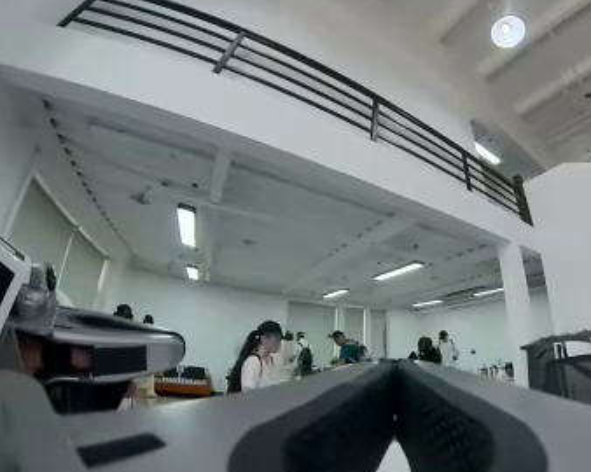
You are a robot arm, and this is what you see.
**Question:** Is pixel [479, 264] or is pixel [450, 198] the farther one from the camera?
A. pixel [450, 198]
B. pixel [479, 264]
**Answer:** B. pixel [479, 264]

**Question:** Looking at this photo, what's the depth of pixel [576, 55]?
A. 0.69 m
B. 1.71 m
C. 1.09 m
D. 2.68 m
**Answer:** D. 2.68 m

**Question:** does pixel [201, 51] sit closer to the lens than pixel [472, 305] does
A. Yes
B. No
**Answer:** A. Yes

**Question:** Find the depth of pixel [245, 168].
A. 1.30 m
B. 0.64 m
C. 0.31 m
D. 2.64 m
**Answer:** D. 2.64 m

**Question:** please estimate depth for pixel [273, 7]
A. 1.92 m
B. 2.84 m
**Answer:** B. 2.84 m

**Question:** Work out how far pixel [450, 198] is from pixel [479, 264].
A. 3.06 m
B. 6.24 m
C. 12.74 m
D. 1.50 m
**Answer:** A. 3.06 m

